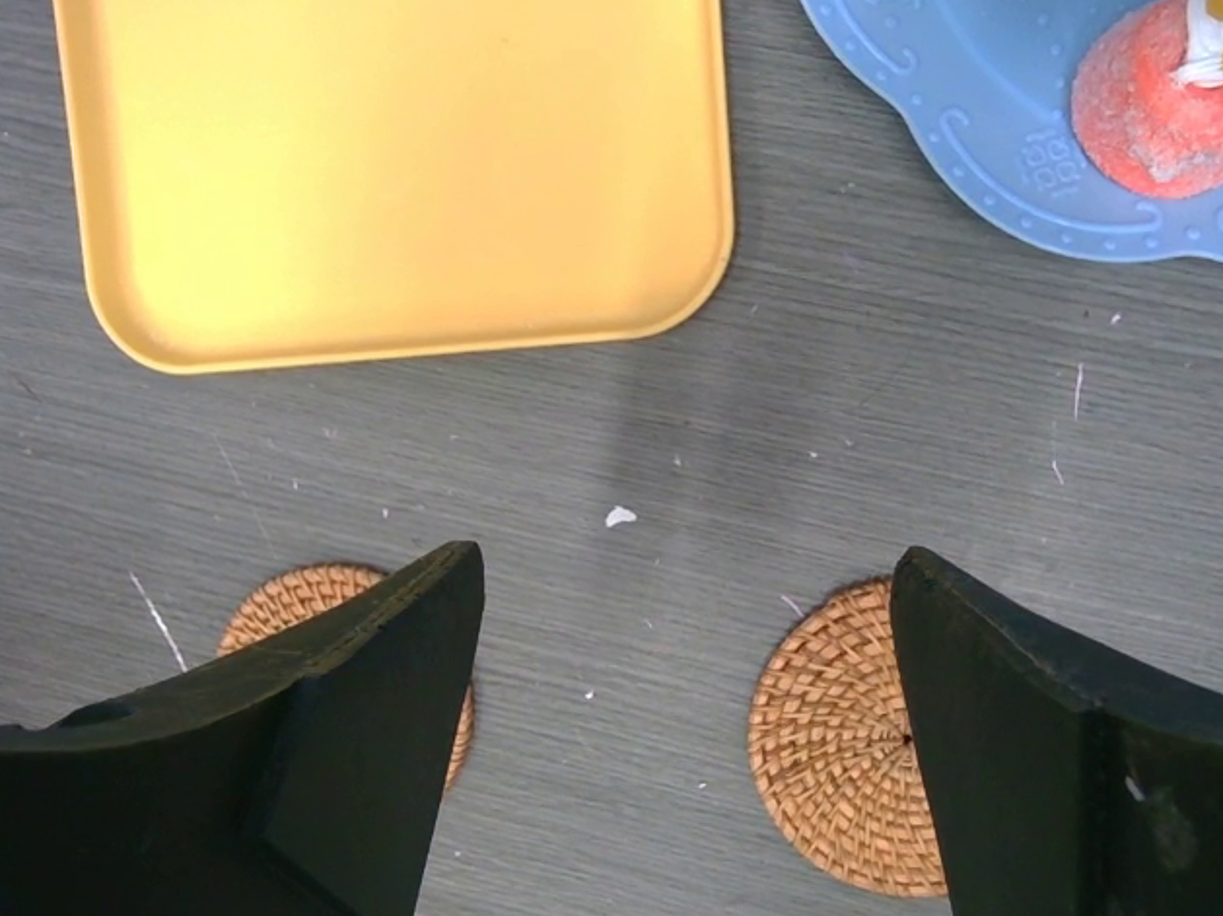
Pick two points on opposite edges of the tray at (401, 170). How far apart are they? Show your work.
True size ≈ 22.1 cm
Opposite edges: (76, 179), (730, 179)
Apparent size = 730 - 76 = 654 px
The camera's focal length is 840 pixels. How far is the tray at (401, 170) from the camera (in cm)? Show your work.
Depth = focal length · true size / apparent size = 840 · 22.1 / 654 = 28.4 cm
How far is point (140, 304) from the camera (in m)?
0.293
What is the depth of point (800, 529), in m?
0.277
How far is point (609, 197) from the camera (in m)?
0.273
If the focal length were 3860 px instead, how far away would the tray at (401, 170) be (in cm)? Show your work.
Depth = focal length · true size / apparent size = 3860 · 22.1 / 654 = 130.4 cm
